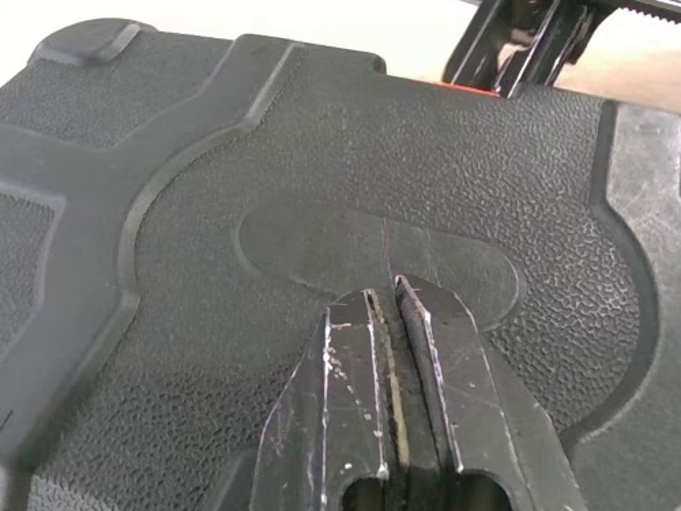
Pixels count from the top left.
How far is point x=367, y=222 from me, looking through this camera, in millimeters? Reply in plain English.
Measured from the camera, point x=367, y=222 is 131 mm away.
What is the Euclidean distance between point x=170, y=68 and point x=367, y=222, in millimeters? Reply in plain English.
The actual distance between point x=170, y=68 and point x=367, y=222 is close to 73 mm.
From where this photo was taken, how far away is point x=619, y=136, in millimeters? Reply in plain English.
Measured from the camera, point x=619, y=136 is 148 mm away.
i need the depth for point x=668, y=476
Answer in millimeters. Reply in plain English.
In camera coordinates, point x=668, y=476 has a depth of 86 mm.
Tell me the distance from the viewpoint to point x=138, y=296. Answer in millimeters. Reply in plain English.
The distance from the camera to point x=138, y=296 comes out to 110 mm.
